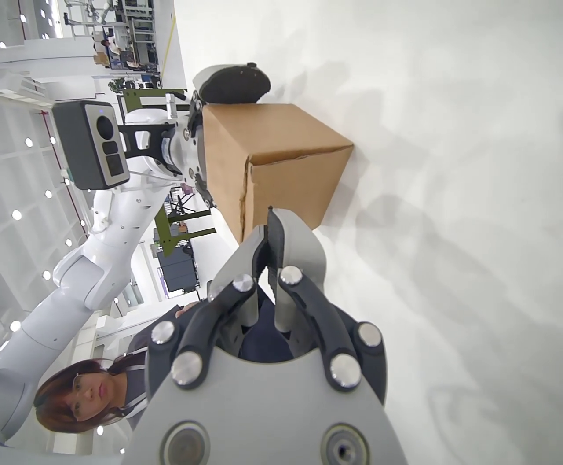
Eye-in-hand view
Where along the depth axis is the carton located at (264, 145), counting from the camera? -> 12cm.
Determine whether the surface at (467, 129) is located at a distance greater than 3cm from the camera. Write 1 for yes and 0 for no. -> 1
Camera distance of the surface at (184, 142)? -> 21cm.
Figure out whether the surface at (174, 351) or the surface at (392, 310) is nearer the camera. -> The surface at (174, 351).
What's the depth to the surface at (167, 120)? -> 25cm.
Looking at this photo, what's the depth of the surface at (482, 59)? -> 7cm.
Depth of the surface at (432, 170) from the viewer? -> 10cm.
